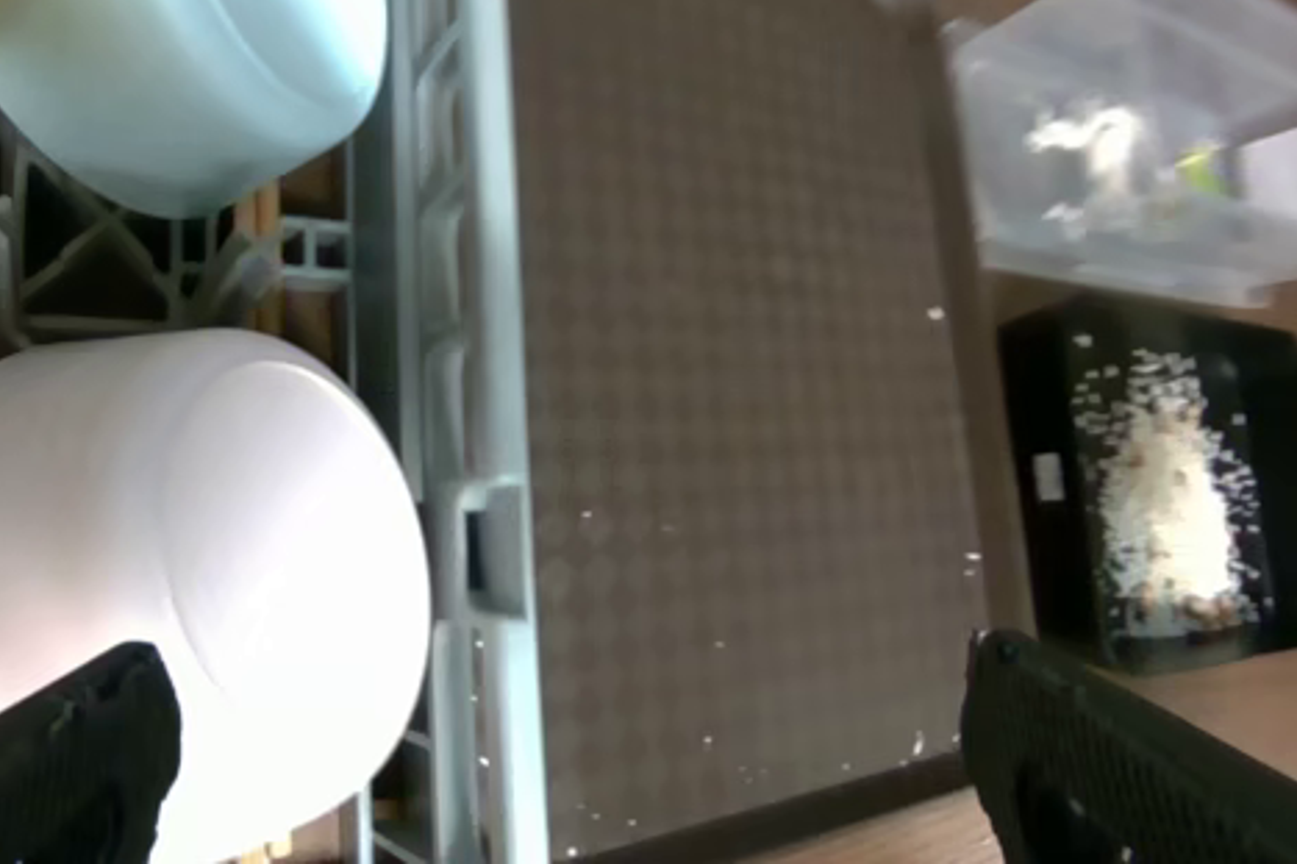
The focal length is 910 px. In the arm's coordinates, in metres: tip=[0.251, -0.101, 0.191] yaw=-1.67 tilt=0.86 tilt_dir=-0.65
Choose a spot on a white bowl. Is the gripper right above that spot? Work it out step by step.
White bowl: at (165, 590)
Spot straight below the gripper: (308, 640)
Gap right in the image: about -0.028 m
Gap up in the image: about 0.009 m
Image right, in the arm's axes = (cos(yaw), sin(yaw)) = (cos(-1.67), sin(-1.67)) = (-0.099, -0.995)
Image up, in the arm's axes = (-sin(yaw), cos(yaw)) = (0.995, -0.099)
Move = gap right * image right + gap up * image up = -0.028 * (-0.099, -0.995) + 0.009 * (0.995, -0.099) = (0.012, 0.027) m
Goal = tip + move = (0.251, -0.101) + (0.012, 0.027) = (0.263, -0.074) m
Length of the move = sqrt(0.012^2 + 0.027^2) = 0.030 m
Lined up (within 0.02 m)? 0.030 >= 0.02, so no
